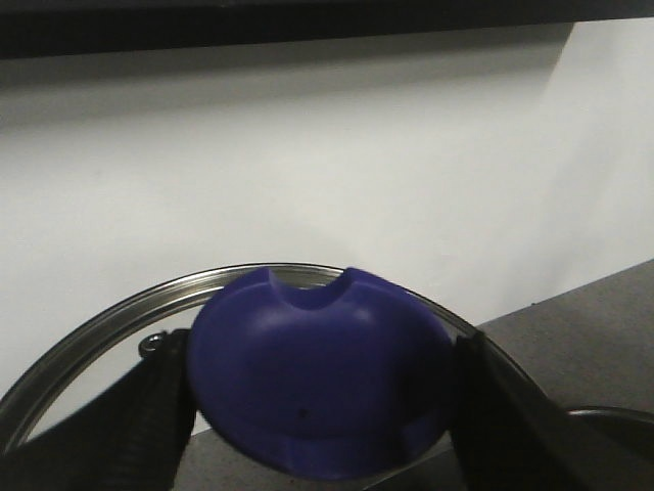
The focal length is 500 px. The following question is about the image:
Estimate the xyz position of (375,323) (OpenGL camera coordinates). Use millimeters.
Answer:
(11, -22, -113)

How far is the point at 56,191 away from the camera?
0.274m

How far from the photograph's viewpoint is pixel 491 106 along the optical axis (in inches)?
16.02

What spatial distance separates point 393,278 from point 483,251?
0.102m

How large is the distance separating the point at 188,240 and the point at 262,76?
11.3cm

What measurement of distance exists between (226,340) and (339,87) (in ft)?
0.843

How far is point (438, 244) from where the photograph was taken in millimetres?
442

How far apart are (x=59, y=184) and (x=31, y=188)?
13 millimetres

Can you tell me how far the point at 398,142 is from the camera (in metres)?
0.376

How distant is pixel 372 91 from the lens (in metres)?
0.347

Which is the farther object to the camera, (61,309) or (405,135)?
(405,135)

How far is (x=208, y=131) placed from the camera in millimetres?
302

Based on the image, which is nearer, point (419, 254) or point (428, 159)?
point (428, 159)

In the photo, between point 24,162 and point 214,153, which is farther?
point 214,153

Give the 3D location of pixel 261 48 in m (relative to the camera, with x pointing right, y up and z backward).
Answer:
(-0.039, 0.104, -0.298)

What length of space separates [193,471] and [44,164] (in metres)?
0.244

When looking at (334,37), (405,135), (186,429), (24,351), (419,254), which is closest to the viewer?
(186,429)

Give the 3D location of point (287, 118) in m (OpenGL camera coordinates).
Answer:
(-0.026, 0.069, -0.324)

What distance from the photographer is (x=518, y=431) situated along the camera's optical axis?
0.265 feet

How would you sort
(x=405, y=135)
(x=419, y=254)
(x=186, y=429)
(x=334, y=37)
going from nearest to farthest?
(x=186, y=429) < (x=334, y=37) < (x=405, y=135) < (x=419, y=254)

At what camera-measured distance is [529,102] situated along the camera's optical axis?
0.426 m

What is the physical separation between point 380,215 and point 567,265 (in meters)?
0.276

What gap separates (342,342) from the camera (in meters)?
0.110
